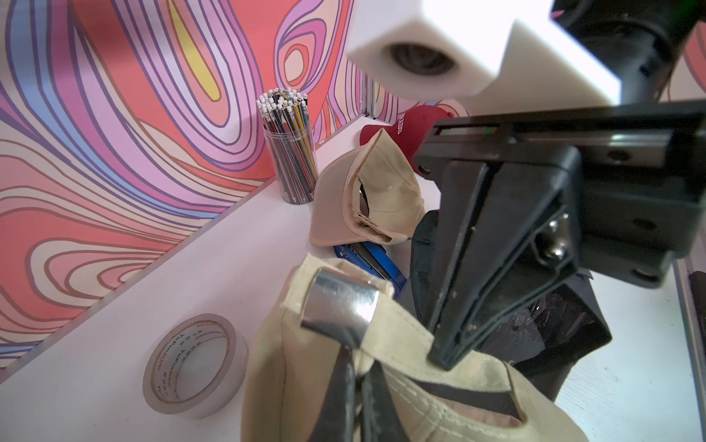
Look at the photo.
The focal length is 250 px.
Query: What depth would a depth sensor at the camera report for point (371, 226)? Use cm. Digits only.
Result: 37
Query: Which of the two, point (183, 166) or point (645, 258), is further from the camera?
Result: point (183, 166)
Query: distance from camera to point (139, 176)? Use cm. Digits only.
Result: 39
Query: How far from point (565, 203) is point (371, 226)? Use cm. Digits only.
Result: 28
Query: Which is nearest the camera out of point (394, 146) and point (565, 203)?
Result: point (565, 203)
